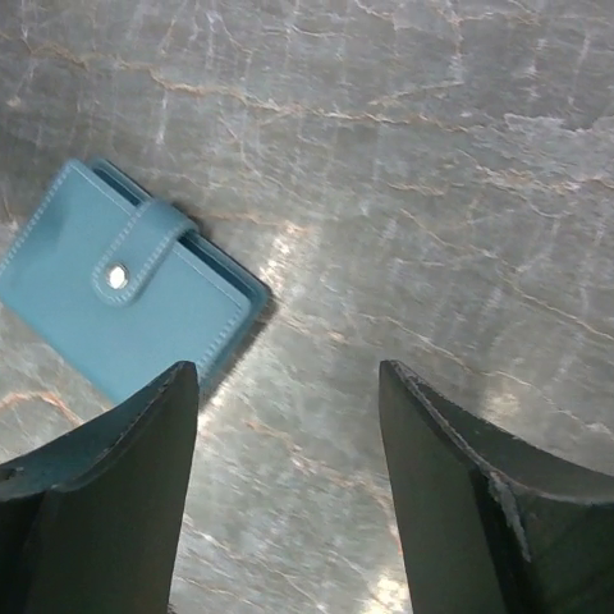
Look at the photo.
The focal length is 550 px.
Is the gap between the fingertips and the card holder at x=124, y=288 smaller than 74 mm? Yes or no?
no
